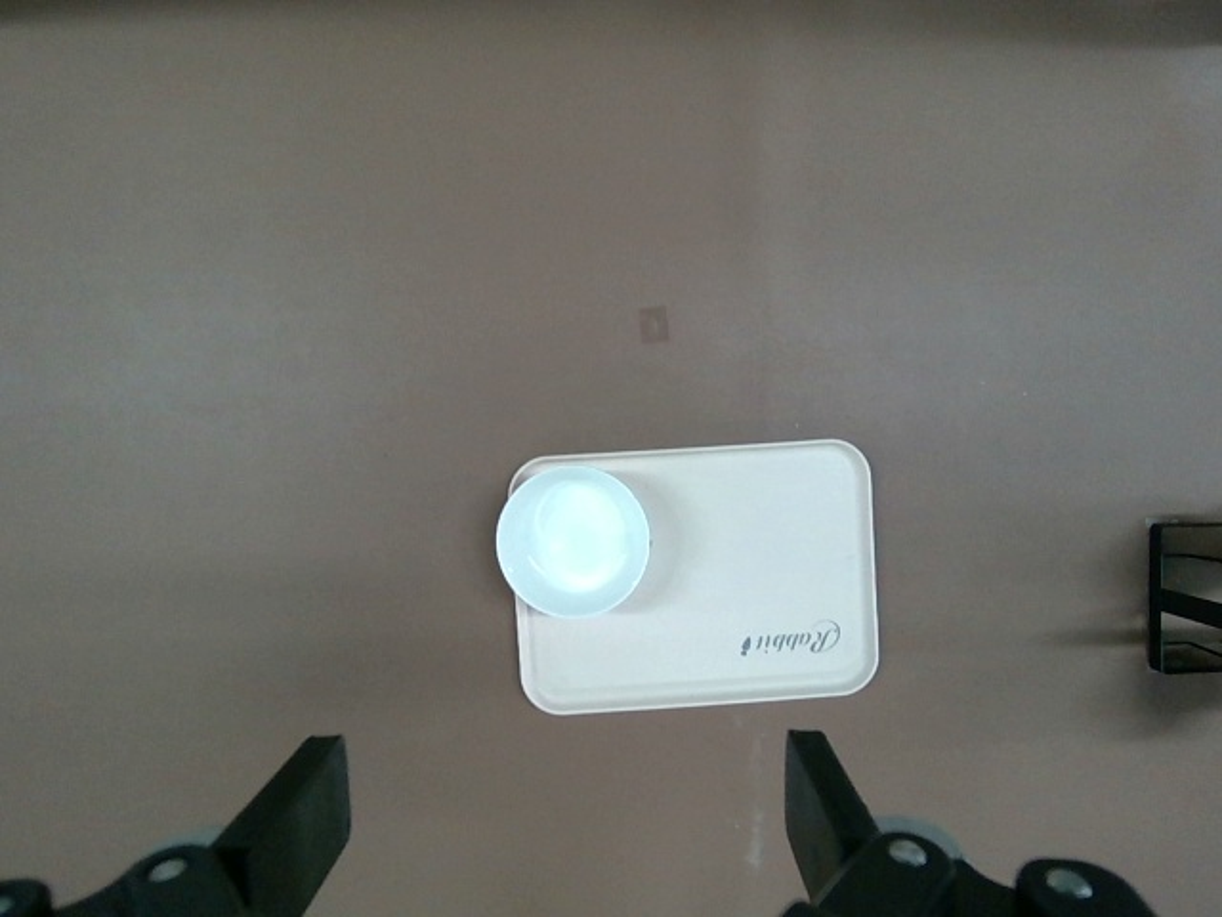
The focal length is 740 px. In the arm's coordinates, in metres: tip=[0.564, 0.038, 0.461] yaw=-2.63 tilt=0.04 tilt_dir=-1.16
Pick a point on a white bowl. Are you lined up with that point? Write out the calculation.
White bowl: pixel (575, 526)
Spot straight below the gripper: (603, 515)
Error right in the picture ≈ -0.023 m
Error up in the picture ≈ -0.009 m
Picture right, in the arm's axes = (cos(yaw), sin(yaw)) = (cos(-2.63), sin(-2.63)) = (-0.872, -0.490)
Picture up, in the arm's axes = (-sin(yaw), cos(yaw)) = (0.490, -0.872)
Move = error right × picture right + error up × picture up = -0.023 × (-0.872, -0.490) + (-0.009) × (0.490, -0.872) = (0.016, 0.019) m
Target = tip + move = (0.564, 0.038) + (0.016, 0.019) = (0.580, 0.057) m
Distance to move = √(0.016² + 0.019²) = 0.025 m
Lined up (within 0.02 m)? 0.025 ≥ 0.02, so no
